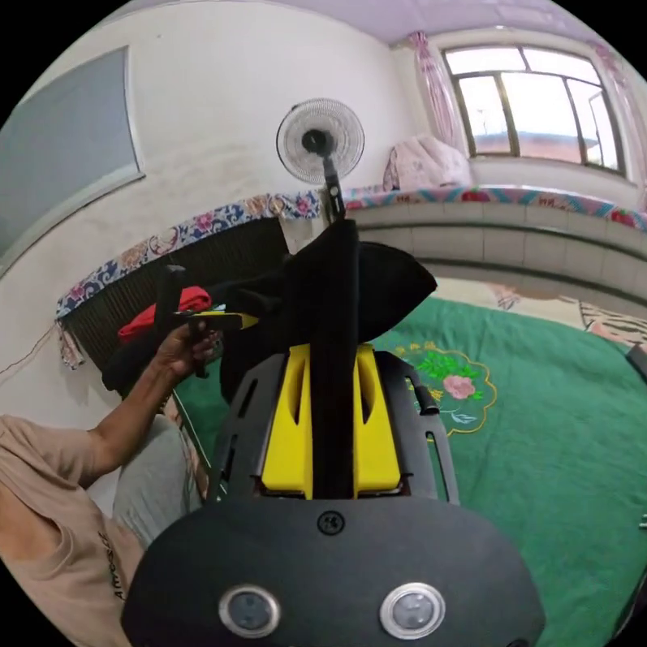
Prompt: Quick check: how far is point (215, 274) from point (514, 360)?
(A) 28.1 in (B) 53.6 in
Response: B

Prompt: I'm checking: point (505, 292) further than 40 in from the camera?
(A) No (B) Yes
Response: A

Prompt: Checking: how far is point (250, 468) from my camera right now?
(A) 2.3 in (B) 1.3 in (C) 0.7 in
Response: A

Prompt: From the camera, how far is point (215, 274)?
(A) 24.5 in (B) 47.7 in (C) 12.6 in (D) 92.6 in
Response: B

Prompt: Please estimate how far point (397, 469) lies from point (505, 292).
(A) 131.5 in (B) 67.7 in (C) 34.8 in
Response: C

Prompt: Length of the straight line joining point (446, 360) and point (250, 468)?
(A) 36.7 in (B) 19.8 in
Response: B

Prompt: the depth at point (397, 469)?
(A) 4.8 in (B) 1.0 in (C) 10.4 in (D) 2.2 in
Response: D

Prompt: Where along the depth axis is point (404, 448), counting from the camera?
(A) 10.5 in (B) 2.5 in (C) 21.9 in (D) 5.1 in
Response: B

